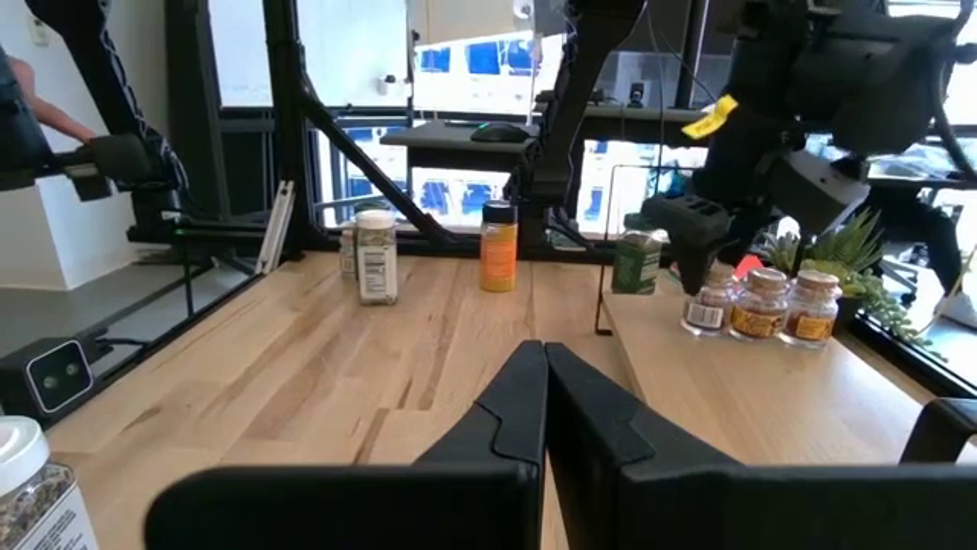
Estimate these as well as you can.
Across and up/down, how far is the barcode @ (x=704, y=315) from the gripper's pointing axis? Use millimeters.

Go 170 mm to the right and 129 mm down.

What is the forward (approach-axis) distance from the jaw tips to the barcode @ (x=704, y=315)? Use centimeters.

About 29.9 cm.

